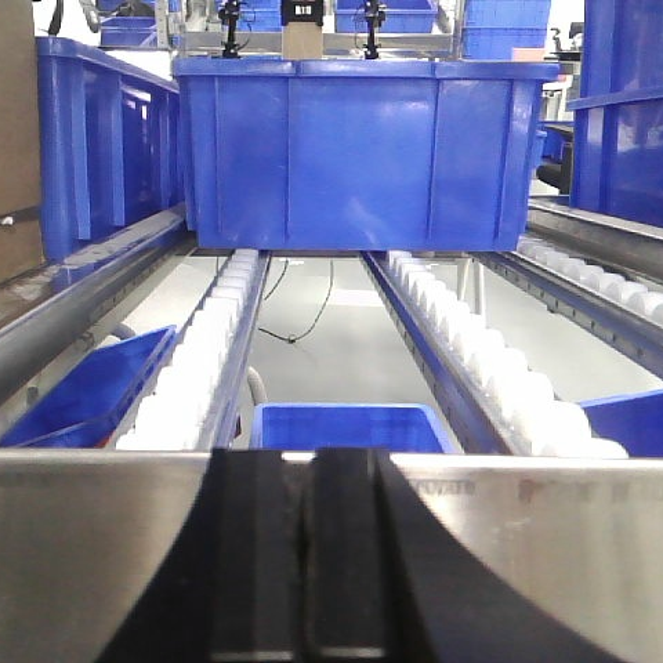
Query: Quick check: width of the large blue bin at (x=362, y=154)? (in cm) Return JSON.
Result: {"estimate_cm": 17.8}
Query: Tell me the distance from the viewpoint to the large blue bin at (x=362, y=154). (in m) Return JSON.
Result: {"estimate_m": 0.649}
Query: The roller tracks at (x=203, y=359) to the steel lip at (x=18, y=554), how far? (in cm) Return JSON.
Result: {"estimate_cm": 18.2}
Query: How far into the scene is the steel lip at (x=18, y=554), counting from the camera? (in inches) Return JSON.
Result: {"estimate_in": 7.1}
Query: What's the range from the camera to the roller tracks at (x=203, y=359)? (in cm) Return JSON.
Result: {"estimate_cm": 35.7}
